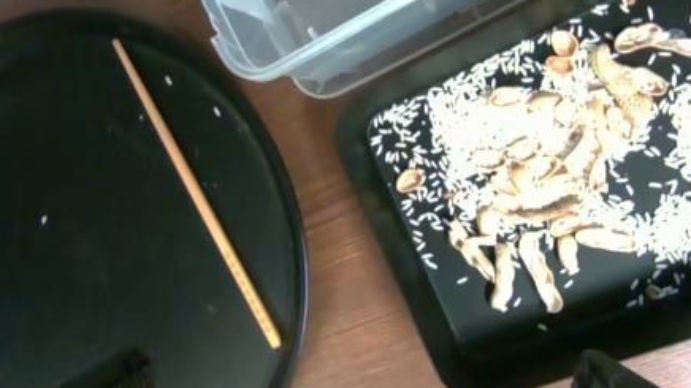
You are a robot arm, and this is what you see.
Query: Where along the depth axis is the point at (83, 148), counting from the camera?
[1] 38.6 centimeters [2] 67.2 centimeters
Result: 1
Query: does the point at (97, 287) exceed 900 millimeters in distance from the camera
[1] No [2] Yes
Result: 1
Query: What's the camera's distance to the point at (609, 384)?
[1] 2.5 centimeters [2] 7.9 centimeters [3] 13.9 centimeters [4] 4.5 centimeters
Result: 2
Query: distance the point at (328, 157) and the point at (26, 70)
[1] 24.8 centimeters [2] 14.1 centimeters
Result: 1
